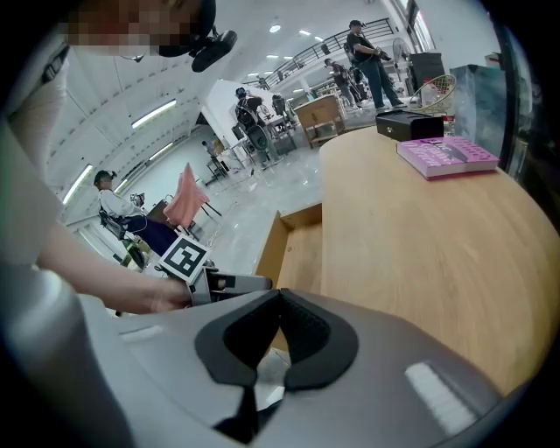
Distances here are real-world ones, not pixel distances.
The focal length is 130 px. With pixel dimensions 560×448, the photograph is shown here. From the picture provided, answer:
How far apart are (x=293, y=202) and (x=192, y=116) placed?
19.193 ft

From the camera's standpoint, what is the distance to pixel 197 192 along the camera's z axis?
5.470 feet

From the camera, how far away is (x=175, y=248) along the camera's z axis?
0.596 ft

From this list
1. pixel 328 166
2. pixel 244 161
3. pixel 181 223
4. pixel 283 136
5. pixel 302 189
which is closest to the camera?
pixel 328 166

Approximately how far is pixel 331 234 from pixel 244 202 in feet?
5.721

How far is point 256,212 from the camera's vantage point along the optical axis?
4.708 ft

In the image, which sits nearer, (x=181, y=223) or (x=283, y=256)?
(x=283, y=256)

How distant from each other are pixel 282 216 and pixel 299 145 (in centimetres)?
298.1

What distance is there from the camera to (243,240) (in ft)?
3.859

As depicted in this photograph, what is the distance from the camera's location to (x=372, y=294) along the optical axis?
0.400ft

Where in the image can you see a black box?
(411, 125)

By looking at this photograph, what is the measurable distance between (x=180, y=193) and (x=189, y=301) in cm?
177.9

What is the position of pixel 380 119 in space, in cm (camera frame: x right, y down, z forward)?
(39.4, -40.4, 35.9)

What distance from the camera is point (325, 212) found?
252 mm

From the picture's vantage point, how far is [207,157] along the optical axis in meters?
5.038

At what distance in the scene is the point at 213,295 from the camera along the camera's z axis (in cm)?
17.9

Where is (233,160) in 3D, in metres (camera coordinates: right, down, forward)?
(-1.600, -2.155, 4.188)

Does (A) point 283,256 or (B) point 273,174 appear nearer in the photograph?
(A) point 283,256
